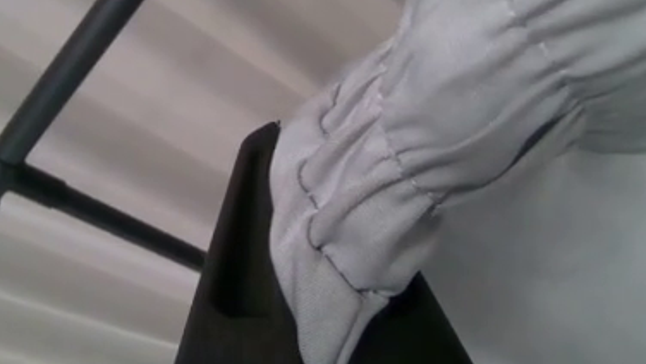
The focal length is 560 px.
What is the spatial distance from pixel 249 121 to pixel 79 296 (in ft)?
2.038

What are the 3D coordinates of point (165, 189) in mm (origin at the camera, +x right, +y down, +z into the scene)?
(-356, 19, 1217)

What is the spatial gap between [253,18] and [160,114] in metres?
0.284

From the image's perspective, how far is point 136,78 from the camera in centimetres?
107.4

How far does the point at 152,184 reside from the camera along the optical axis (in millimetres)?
1194

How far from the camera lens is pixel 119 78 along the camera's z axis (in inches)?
41.78

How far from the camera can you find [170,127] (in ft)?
3.854

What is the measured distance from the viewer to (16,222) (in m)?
1.147

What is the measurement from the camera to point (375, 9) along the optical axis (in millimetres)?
1191

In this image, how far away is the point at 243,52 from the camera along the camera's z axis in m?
1.129

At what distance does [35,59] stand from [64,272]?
0.593 metres

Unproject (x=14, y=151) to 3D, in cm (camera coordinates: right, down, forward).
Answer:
(-22.4, -2.1, 37.4)

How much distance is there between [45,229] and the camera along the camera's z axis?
1.191 m

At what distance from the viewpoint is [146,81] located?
1089 millimetres

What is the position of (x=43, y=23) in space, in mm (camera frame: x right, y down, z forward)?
(-474, -270, 875)
